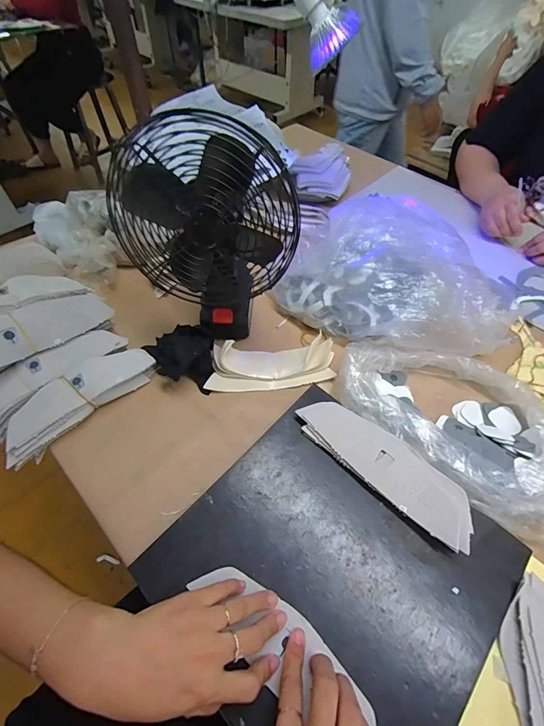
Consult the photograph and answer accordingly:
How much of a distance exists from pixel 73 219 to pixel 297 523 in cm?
61.6

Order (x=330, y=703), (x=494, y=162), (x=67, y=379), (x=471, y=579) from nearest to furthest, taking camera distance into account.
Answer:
(x=330, y=703)
(x=471, y=579)
(x=67, y=379)
(x=494, y=162)

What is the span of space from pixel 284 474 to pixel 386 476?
0.383 ft

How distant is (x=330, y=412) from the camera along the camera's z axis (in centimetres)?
42.9

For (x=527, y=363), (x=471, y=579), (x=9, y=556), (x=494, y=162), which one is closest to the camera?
(x=9, y=556)

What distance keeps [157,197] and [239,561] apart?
385 millimetres

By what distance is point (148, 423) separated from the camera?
1.546 ft

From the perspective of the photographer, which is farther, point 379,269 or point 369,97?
point 369,97

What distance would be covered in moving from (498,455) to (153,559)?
40.8 centimetres

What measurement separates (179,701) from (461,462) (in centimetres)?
34.6

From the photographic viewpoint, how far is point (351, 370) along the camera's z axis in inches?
18.11

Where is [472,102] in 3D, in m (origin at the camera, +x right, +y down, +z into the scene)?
(0.978, -1.268, 1.662)

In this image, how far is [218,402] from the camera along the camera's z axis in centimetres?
48.6

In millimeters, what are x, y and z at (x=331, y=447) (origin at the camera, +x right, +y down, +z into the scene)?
(71, 101, 409)

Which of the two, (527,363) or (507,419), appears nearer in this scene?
(507,419)

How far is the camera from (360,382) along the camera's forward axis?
45.3 centimetres

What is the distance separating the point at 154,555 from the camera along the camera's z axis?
35.7cm

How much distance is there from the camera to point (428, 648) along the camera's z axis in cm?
31.2

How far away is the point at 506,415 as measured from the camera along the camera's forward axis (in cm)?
46.5

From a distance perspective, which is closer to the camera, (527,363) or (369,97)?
(527,363)

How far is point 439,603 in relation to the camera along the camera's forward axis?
0.333 m

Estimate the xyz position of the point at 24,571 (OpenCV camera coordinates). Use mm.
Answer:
(-216, 182, 298)

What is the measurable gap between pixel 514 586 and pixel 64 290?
2.195 ft
